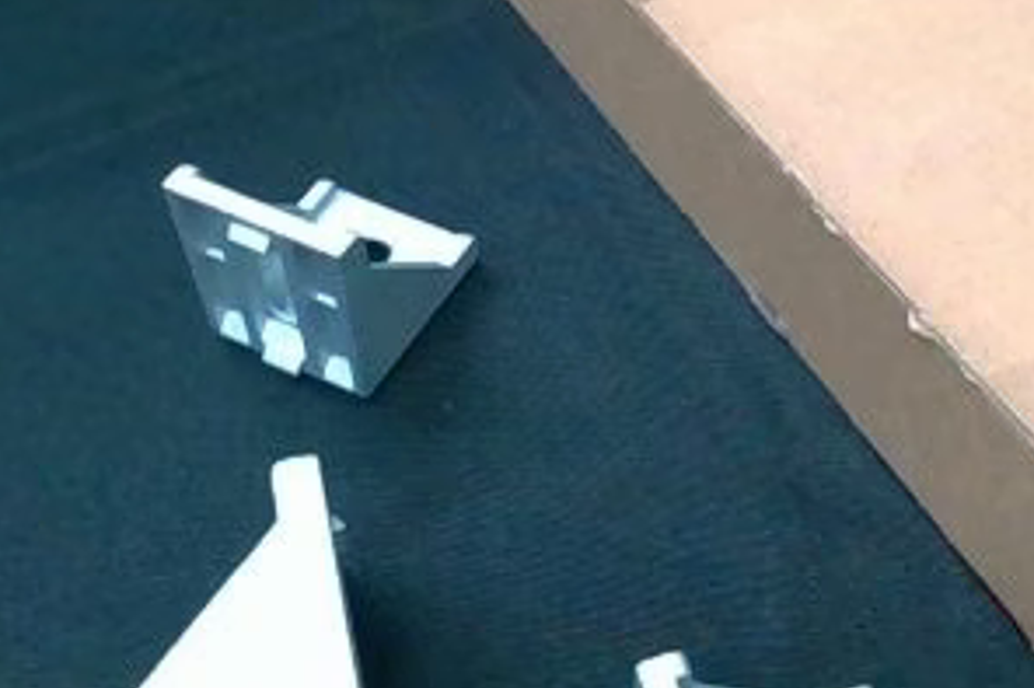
<question>gripper aperture needed for the silver bracket seen at (330,281)? Give it in cm.</question>
<answer>~4.7cm</answer>
